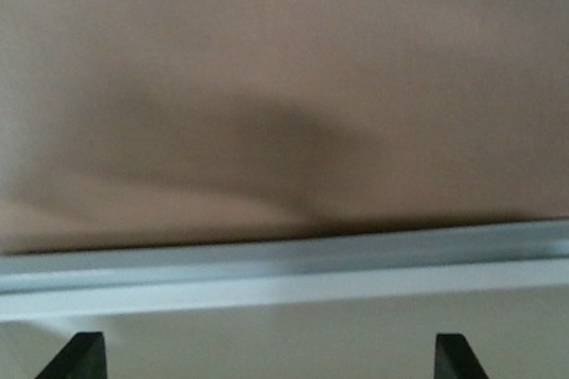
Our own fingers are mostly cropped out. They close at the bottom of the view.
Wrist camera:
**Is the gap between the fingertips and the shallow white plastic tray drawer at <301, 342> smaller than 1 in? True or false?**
false

